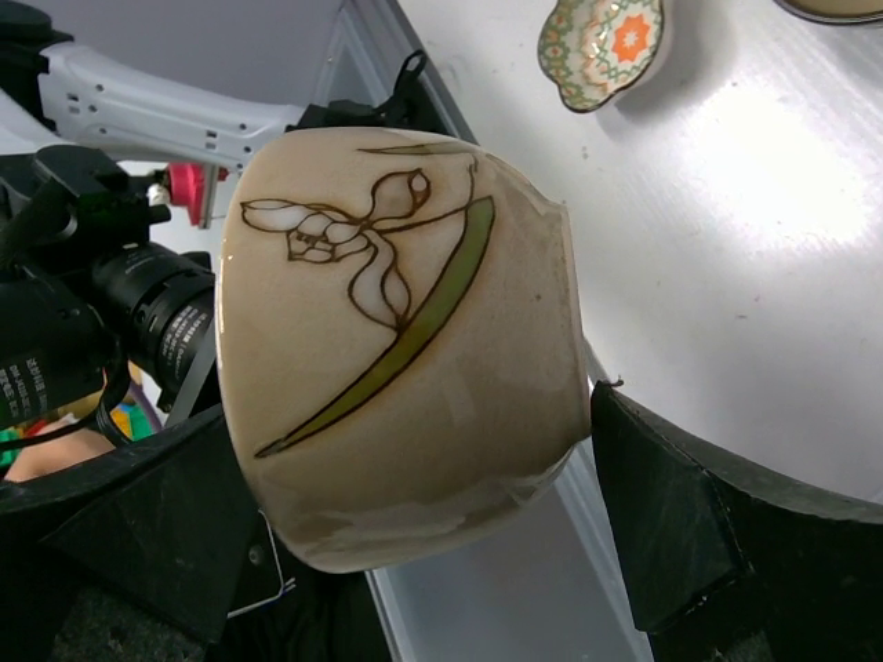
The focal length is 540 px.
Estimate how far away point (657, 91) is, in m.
0.348
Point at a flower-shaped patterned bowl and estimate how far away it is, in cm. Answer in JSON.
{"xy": [599, 47], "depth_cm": 37.2}
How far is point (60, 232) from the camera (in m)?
0.248
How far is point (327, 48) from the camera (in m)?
0.738
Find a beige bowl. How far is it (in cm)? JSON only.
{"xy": [400, 337], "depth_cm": 10.1}
